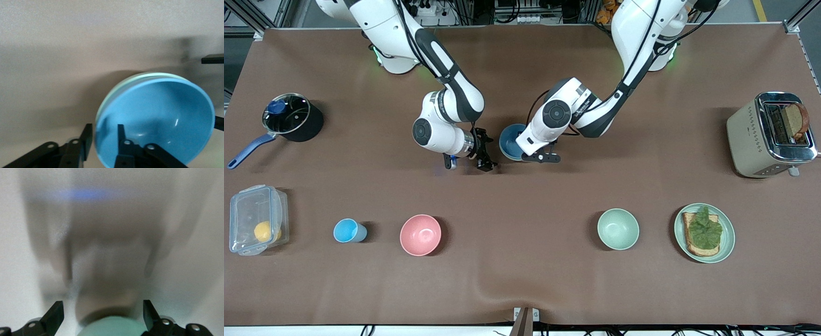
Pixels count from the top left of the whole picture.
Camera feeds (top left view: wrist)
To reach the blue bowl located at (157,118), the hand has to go right.
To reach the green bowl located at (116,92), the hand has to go right.
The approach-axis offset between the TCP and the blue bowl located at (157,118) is 0.035 m.
